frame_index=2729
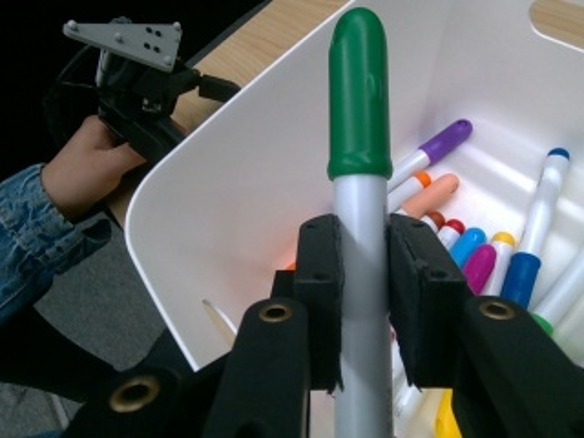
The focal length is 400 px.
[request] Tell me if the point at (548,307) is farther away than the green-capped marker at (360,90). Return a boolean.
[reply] true
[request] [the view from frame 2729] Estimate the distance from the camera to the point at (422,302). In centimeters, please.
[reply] Approximately 7.0 cm.
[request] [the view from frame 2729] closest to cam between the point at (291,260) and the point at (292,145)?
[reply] Should be the point at (292,145).
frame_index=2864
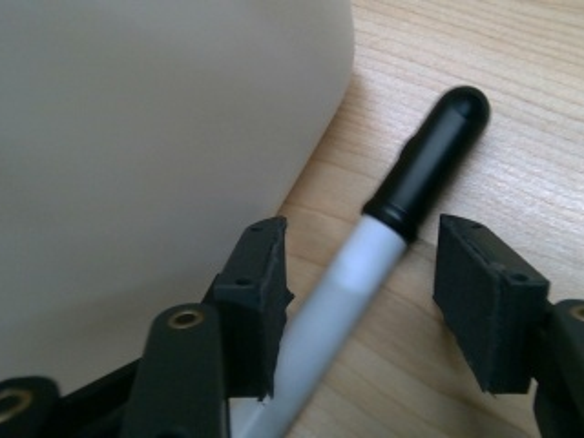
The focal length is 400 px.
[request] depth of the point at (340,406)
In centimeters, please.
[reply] Looks like 10.3 cm.
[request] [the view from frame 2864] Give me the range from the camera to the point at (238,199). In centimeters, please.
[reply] About 8.8 cm from the camera.
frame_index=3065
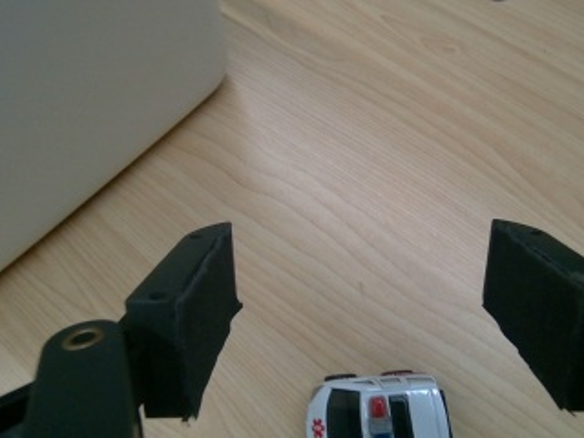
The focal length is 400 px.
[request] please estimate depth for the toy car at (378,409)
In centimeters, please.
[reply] Around 15.6 cm.
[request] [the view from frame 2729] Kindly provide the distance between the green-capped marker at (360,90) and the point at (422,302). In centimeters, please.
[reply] Estimated: 5.3 cm.
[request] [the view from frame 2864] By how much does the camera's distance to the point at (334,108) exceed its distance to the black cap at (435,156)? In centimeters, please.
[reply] Approximately 3.0 cm.
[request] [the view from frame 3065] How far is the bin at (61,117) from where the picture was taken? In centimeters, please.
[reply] The camera is 18.2 cm from the bin at (61,117).
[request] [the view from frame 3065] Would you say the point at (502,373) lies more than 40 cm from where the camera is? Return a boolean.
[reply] false
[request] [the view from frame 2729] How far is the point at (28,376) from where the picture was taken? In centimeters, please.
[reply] Approximately 46.9 cm.
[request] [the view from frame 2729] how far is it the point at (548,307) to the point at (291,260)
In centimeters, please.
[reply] Roughly 17.1 cm.
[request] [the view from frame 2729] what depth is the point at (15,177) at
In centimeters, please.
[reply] Around 36.0 cm.
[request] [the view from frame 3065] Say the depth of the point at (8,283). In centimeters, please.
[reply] About 22.6 cm.
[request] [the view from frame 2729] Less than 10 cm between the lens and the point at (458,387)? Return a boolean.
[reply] true
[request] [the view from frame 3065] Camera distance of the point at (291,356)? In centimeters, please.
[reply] Roughly 20.6 cm from the viewpoint.
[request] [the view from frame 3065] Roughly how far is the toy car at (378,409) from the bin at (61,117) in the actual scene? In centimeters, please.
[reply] roughly 18.3 cm
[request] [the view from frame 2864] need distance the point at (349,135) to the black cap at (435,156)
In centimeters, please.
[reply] My estimate is 4.1 cm.
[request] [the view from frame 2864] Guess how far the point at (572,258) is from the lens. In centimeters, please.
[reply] 9.7 cm or so.
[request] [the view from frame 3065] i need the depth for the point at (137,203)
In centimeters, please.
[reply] Roughly 24.4 cm.
